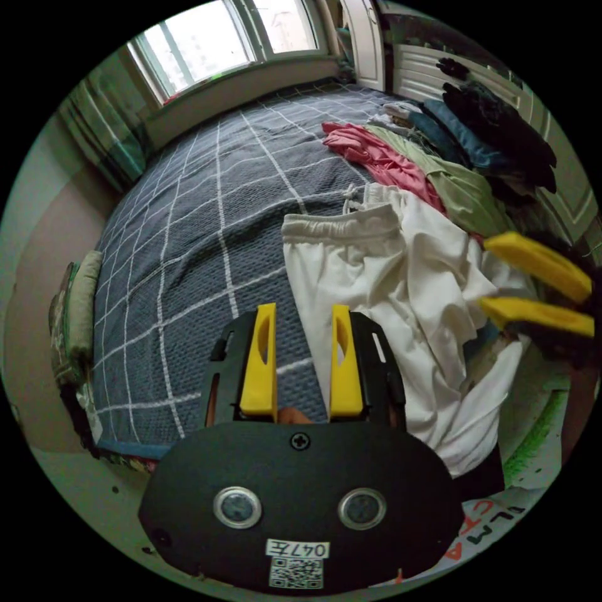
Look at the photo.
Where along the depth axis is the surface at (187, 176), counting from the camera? 519 mm
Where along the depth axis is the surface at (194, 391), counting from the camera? 255 mm
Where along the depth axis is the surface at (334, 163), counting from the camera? 401 mm
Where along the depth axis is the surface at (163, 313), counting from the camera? 315 mm
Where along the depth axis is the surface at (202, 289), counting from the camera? 321 mm
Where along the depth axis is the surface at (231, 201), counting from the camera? 403 mm
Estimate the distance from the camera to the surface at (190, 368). 269 mm
